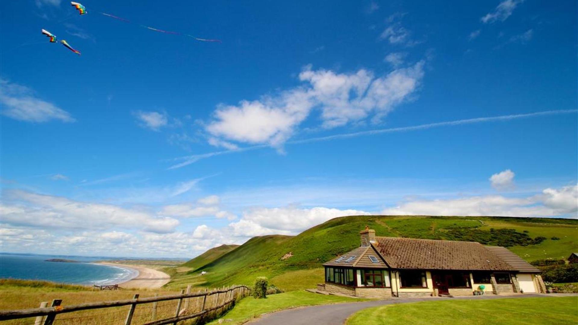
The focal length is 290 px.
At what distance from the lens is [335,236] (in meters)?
79.2

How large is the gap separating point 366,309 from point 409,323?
18.2ft

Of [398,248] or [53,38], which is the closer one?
[53,38]

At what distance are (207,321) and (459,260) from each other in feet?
121

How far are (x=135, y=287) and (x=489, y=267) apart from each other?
76.4m

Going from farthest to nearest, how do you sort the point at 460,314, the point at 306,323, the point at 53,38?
the point at 460,314 → the point at 306,323 → the point at 53,38

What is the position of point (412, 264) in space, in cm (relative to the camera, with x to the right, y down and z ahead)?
(1544, 1279, 3597)

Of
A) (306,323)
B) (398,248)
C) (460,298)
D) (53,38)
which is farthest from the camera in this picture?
(398,248)

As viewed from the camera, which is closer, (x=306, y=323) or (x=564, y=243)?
(x=306, y=323)

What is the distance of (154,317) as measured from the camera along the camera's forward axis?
11.6 m

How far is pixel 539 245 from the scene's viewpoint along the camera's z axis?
205ft

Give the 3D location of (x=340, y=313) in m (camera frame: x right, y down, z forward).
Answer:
(3.66, 10.65, 20.38)

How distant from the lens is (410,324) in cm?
1652

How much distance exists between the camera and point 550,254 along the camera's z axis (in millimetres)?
55719

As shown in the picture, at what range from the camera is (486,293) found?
1464 inches

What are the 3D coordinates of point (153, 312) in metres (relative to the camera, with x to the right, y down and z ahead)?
(-5.51, 6.12, 11.75)

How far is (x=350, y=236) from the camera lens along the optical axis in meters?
76.9

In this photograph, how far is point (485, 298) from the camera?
30.5 m

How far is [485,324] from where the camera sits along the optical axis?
677 inches

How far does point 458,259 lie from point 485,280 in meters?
3.99

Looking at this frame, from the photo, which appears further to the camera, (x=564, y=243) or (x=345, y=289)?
(x=564, y=243)

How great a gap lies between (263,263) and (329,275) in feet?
131

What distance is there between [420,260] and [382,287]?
7.67 metres
